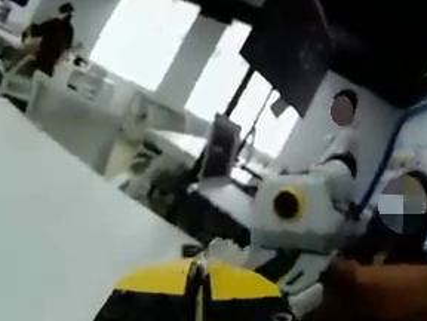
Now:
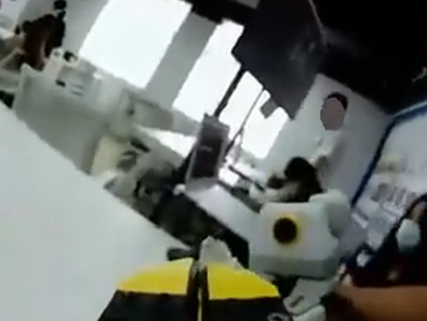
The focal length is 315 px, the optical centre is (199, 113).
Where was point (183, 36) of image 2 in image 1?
[192, 38]
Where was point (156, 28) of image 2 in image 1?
[165, 31]
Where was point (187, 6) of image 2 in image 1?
[196, 8]
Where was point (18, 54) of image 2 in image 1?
[30, 60]
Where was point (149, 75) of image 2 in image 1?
[159, 77]
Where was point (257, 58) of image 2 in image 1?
[265, 58]
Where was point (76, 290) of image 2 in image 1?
[94, 285]
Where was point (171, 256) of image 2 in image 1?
[185, 252]
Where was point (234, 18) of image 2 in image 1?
[243, 19]
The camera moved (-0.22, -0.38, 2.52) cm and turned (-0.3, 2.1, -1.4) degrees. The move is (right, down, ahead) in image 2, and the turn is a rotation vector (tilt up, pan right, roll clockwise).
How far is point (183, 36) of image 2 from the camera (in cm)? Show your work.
Match in image 1: (192, 38)
Lens distortion: small
Corrected for the turn = (192, 38) rotated by (0.3, -2.1, 1.4) degrees = (182, 36)
Parallax in x = 182 - 183 = -1 px, too small to triangulate
Depth by eye ≈ 497.4 cm
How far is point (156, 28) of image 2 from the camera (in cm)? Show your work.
Match in image 1: (165, 31)
Lens distortion: small
Corrected for the turn = (165, 31) rotated by (0.3, -2.1, 1.4) degrees = (155, 28)
Parallax in x = 155 - 156 = -1 px, too small to triangulate
Depth by eye ≈ 507.2 cm
